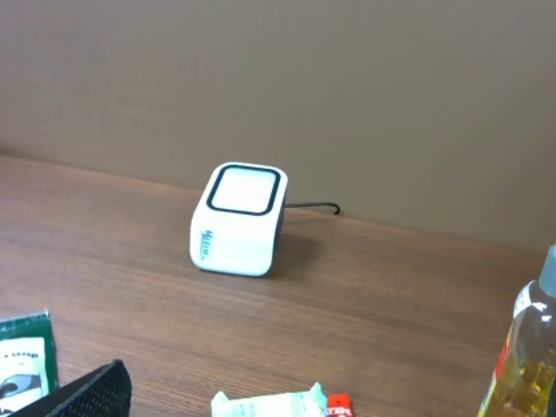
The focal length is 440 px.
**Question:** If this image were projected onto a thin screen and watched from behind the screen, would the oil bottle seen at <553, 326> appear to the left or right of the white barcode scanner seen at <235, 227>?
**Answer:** left

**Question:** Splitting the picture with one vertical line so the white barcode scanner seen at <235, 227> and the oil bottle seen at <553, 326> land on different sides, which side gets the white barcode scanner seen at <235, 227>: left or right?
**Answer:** left

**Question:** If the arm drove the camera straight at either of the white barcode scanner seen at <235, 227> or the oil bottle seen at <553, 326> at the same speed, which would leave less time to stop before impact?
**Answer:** the oil bottle

